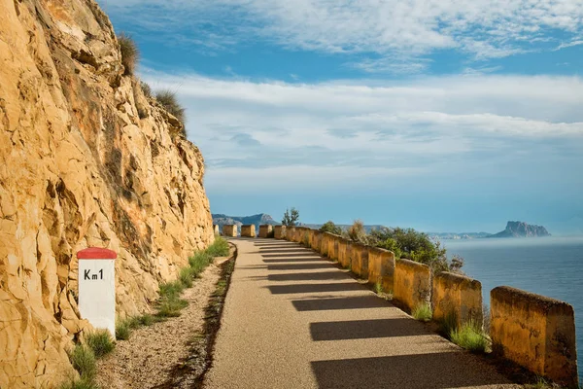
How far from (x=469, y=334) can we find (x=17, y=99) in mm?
7496

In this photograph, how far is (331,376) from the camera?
7.48m

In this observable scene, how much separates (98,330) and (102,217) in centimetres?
264

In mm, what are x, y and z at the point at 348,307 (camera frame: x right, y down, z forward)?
(1242, 2472, 12422)

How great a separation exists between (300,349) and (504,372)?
3044mm

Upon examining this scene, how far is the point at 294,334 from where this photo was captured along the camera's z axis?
10.0 metres

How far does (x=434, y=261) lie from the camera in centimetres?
2877

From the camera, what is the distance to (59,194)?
925 cm

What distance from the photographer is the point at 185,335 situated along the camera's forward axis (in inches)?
428

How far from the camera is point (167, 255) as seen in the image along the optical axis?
54.8 ft

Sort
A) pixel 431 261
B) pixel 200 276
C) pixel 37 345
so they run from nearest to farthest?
1. pixel 37 345
2. pixel 200 276
3. pixel 431 261

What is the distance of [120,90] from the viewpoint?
16188 millimetres

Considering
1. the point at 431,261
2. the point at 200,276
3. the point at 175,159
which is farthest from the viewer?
the point at 431,261

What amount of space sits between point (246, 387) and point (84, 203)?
4.67 metres

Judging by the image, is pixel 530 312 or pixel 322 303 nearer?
pixel 530 312

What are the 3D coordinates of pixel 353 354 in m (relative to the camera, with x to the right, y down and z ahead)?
(0.92, 2.40, 8.52)

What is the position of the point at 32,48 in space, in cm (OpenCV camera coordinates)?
(-433, -245, 952)

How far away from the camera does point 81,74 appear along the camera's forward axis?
44.0ft

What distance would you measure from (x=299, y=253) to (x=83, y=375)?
68.8ft

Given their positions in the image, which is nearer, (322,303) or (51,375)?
(51,375)

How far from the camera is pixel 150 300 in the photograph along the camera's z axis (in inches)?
508

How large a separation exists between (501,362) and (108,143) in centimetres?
1002
